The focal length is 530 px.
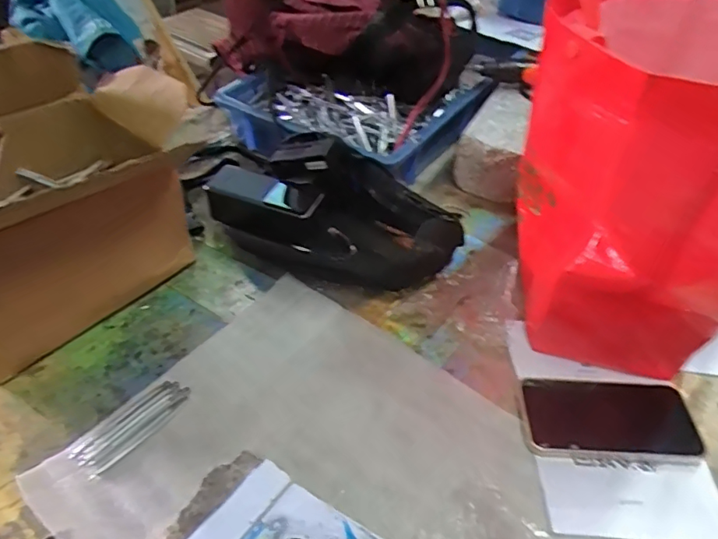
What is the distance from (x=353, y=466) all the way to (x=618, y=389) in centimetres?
25.5

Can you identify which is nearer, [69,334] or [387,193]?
[69,334]

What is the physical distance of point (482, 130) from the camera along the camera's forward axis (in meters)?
0.668

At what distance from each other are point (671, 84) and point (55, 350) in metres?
0.526

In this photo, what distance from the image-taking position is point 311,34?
660 millimetres

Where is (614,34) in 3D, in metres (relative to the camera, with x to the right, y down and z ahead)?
(0.228, -0.209, 0.476)

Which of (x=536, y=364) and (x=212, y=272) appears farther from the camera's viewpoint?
(x=212, y=272)

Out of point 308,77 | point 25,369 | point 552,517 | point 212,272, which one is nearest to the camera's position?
point 552,517

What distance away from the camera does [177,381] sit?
1.554 feet

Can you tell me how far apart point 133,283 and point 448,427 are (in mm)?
327

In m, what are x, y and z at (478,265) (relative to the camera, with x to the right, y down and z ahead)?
(0.133, -0.005, 0.594)

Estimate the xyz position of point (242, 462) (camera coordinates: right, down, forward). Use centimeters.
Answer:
(-8.5, 14.0, 38.8)

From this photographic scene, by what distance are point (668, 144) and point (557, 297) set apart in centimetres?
17.7

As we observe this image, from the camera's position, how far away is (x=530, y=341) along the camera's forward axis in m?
0.519

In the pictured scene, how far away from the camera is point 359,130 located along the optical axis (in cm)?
65.1

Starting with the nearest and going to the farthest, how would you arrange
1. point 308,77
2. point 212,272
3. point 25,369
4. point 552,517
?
point 552,517 → point 25,369 → point 212,272 → point 308,77

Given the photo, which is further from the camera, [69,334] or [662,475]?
[69,334]

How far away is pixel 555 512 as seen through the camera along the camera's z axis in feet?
1.324

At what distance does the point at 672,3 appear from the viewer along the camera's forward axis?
1.498ft

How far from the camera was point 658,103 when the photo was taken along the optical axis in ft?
1.055

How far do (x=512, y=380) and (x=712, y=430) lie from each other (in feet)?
0.553

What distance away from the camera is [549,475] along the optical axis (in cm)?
42.7

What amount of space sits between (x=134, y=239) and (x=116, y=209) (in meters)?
0.050
